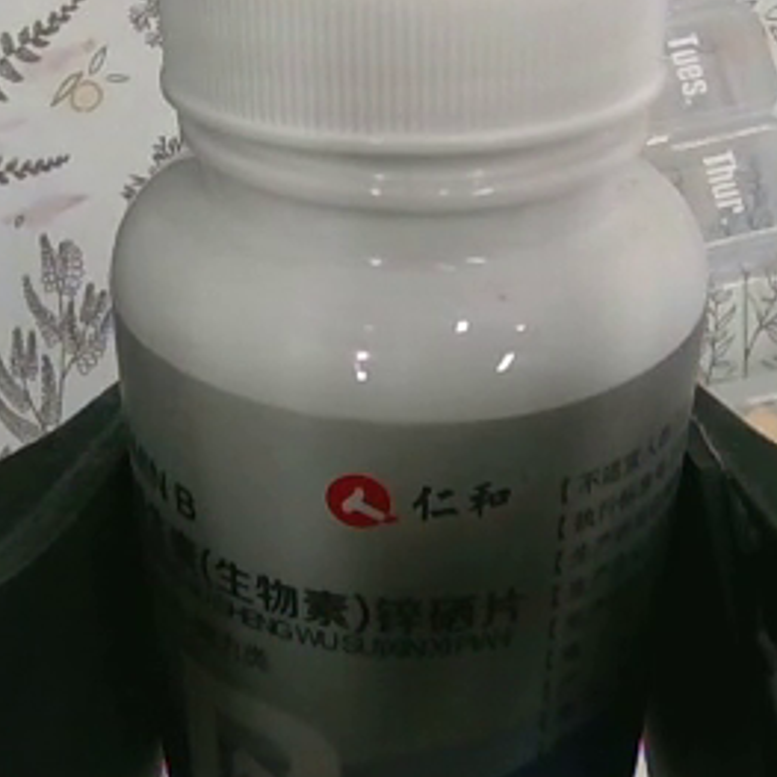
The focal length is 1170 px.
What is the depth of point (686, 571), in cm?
10.6
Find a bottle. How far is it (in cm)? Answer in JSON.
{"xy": [409, 288], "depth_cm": 7.9}
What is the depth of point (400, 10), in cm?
7.2
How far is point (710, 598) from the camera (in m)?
0.098
